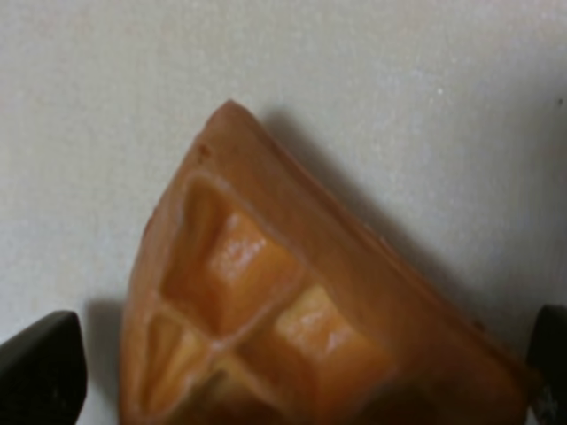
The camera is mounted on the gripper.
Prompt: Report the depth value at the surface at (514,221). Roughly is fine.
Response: 12 cm

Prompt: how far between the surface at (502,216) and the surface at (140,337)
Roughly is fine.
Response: 8 cm

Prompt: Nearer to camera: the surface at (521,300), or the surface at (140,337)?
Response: the surface at (140,337)

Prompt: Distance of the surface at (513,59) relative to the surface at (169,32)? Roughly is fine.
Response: 7 cm

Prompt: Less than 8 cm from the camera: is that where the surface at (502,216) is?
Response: no

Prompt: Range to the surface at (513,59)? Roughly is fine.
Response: 11 cm

